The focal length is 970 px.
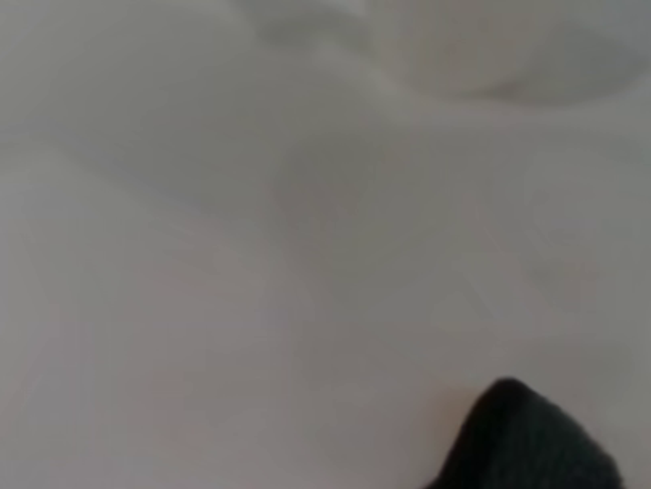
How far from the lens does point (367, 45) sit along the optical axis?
0.286m

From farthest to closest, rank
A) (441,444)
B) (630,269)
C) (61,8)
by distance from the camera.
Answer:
(61,8) → (630,269) → (441,444)

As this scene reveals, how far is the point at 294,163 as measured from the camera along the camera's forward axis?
0.859 ft

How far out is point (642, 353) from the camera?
235 millimetres

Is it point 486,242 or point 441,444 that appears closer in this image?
point 441,444

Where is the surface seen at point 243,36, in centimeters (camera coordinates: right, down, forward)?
(-2.4, -6.2, 28.7)

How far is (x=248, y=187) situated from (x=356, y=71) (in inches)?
2.03

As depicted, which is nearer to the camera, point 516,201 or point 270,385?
point 270,385

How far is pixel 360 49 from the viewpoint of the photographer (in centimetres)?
28.6

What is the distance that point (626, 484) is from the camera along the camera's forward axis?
217 millimetres

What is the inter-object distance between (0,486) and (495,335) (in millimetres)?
117

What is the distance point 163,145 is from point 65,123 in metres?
0.029

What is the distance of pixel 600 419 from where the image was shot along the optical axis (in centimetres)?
22.5

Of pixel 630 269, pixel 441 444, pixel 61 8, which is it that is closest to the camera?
pixel 441 444

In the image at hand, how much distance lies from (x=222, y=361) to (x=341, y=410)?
1.18 inches

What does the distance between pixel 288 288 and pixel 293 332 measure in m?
0.012

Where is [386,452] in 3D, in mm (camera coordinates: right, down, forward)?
(13, 46, 219)

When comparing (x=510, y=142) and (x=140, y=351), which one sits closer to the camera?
(x=140, y=351)

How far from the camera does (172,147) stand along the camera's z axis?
0.865ft

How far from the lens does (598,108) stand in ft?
0.903

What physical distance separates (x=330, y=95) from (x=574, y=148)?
0.068m

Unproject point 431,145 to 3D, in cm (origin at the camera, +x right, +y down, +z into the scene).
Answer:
(2.9, -2.7, 26.6)

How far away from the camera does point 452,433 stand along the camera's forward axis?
0.728 ft
